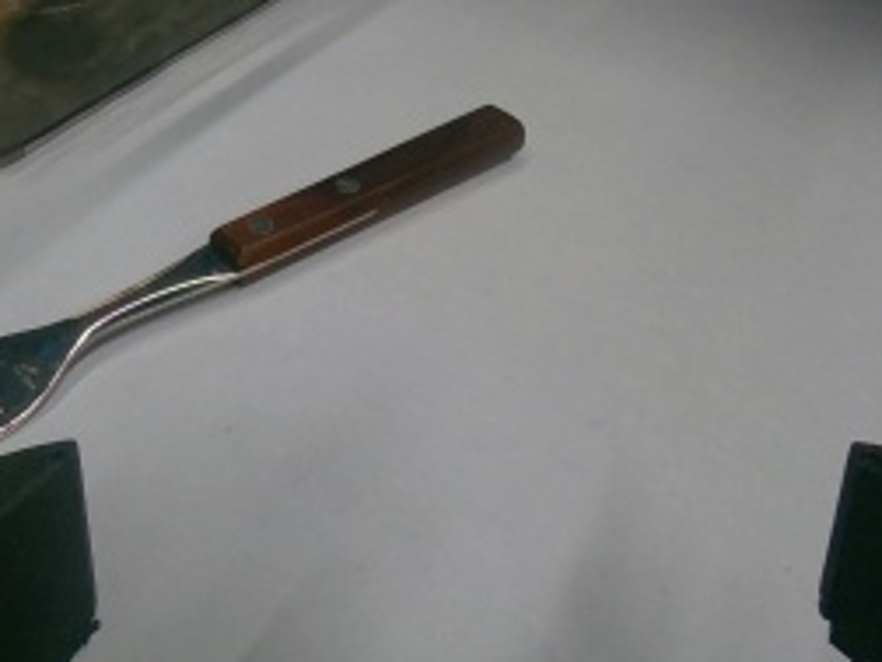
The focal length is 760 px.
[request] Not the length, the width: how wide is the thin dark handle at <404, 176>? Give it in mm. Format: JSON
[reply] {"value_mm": 15}
